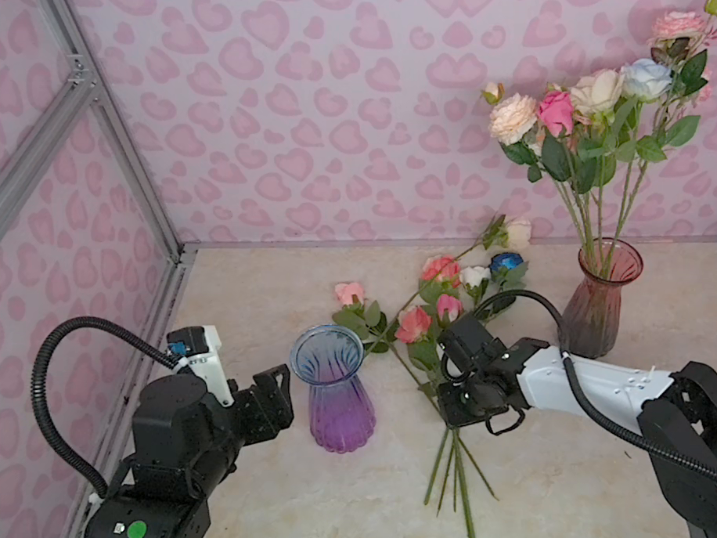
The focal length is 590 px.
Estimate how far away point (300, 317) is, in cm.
112.1
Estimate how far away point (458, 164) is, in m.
1.13
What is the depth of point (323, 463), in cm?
92.6
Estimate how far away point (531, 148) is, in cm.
83.5
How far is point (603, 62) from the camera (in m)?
0.97
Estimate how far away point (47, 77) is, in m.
0.88
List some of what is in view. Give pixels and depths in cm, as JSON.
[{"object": "peach rose stem", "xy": [513, 117], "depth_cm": 78.9}, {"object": "dark pink rose stem", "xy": [556, 113], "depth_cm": 77.4}, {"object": "purple blue glass vase", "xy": [327, 357], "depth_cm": 85.0}, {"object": "red grey glass vase", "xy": [589, 316], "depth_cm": 98.6}, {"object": "cream white rose stem", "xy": [596, 93], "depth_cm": 79.5}, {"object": "white blue rose stem", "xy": [650, 81], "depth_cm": 79.9}]
